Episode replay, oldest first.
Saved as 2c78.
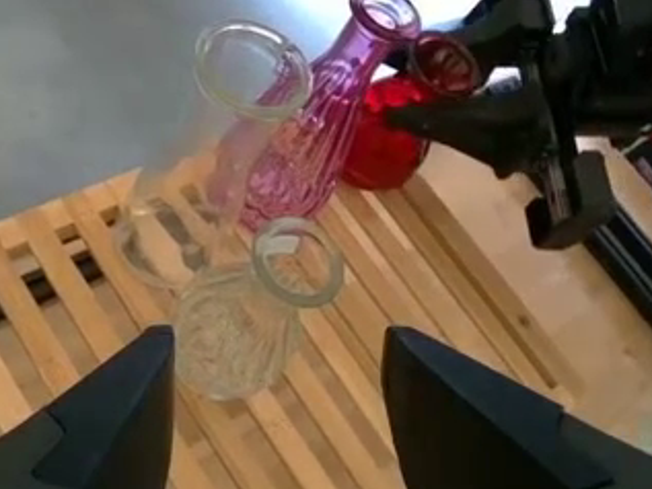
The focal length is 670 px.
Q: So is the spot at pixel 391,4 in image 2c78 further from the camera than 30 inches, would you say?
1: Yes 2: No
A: 2
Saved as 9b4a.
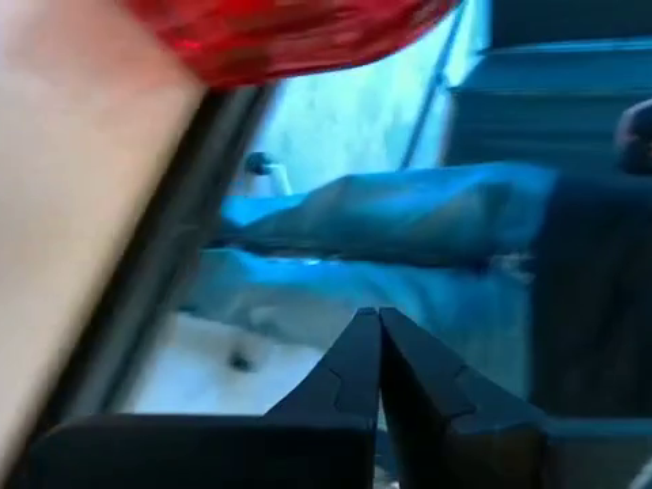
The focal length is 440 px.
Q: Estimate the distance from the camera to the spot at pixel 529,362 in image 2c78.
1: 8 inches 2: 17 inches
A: 2
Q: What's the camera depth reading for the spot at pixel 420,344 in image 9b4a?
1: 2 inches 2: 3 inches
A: 2
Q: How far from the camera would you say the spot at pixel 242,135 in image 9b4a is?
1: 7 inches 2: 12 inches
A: 1
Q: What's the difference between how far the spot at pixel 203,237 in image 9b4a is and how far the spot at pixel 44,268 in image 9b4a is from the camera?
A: 2 inches
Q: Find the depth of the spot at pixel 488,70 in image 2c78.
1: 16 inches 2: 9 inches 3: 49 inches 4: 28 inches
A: 1
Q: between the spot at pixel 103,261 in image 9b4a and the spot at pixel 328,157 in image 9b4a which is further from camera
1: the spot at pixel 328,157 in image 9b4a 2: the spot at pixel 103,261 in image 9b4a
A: 1
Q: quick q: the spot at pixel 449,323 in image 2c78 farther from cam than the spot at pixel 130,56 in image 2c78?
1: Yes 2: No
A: 2
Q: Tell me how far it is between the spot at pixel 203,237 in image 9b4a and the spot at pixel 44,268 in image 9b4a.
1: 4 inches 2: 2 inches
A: 2
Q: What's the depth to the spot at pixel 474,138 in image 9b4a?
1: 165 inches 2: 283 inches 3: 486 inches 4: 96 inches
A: 4
